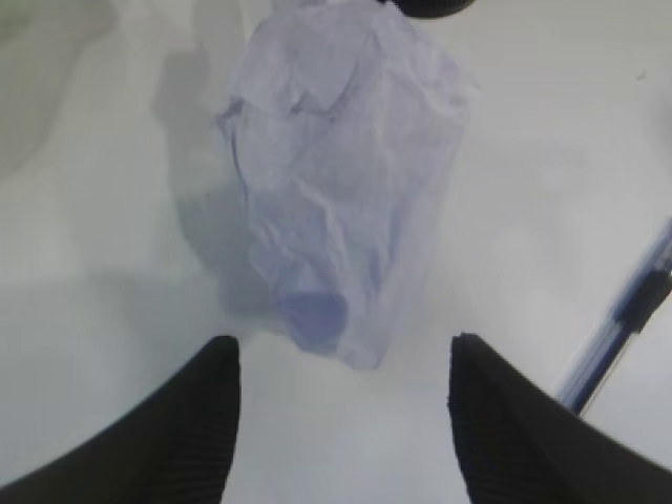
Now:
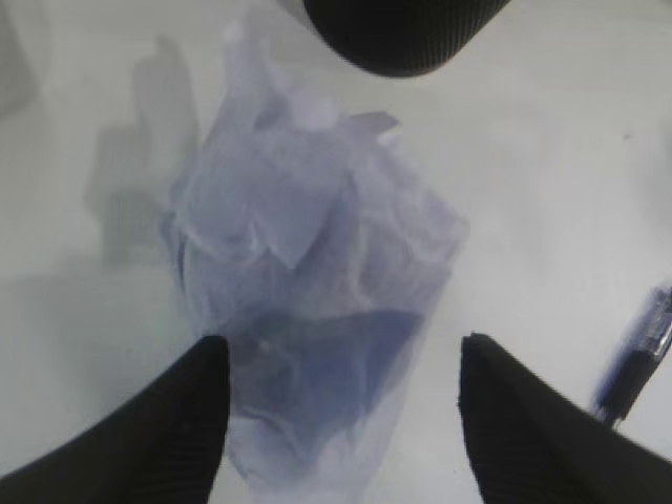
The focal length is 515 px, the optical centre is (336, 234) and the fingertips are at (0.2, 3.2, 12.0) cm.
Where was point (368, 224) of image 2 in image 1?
[389, 75]
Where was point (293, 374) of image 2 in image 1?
[328, 218]
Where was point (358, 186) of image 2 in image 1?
[381, 41]
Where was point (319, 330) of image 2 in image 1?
[350, 175]
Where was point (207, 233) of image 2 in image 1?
[257, 90]
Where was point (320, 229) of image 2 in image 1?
[349, 79]
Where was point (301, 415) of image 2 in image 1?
[334, 250]
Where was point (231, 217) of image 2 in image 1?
[277, 76]
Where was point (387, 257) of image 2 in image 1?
[407, 108]
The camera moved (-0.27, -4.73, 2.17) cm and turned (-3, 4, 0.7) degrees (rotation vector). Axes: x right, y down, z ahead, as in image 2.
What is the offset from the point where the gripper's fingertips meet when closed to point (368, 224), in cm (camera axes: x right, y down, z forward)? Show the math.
In image 1: (389, 75)
Lens distortion: small
Corrected for the turn = (389, 75) rotated by (3, -4, -0.7) degrees = (351, 45)
Parallax in y = 45 − 224 = -179 px
Pixels from centre = 45 − 234 = -189 px
Depth = (focal length × move down − pixels from centre × move ahead) ÷ parallax = (515 × (-4.73) − (-189) × 2.17) ÷ (-179) = (-2435.95 − (-410.13)) ÷ (-179) = -2025.82 ÷ (-179) = 11.3 cm
Right of the camera = (x − centre x) × depth ÷ focal length = (368 − 336) × 11.3 ÷ 515 = 0.7 cm
Down from the camera = (y − centre y) × depth ÷ focal length = (224 − 234) × 11.3 ÷ 515 = -0.2 cm
Offset = (right, down, depth) − fingertips = (0.7, -0.2, 11.3) − (0.2, 3.2, 12.0) = (0.5, -3.4, -0.7) cm
Would closing now pinch that exact spot? no
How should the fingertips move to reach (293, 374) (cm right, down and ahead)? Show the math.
In image 1: (328, 218)
Lens distortion: small
Corrected for the turn = (328, 218) rotated by (3, -4, -0.7) degrees = (291, 191)
Parallax in y = 191 − 374 = -183 px
Pixels from centre = 191 − 234 = -43 px
Depth = (focal length × move down − pixels from centre × move ahead) ÷ parallax = (515 × (-4.73) − (-43) × 2.17) ÷ (-183) = (-2435.95 − (-93.31)) ÷ (-183) = -2342.64 ÷ (-183) = 12.8 cm
Right of the camera = (x − centre x) × depth ÷ focal length = (293 − 336) × 12.8 ÷ 515 = -1.1 cm
Down from the camera = (y − centre y) × depth ÷ focal length = (374 − 234) × 12.8 ÷ 515 = 3.5 cm
Offset = (right, down, depth) − fingertips = (-1.1, 3.5, 12.8) − (0.2, 3.2, 12.0) = (-1.3, 0.3, 0.8) cm
Would closing now pinch that exact spot? maybe
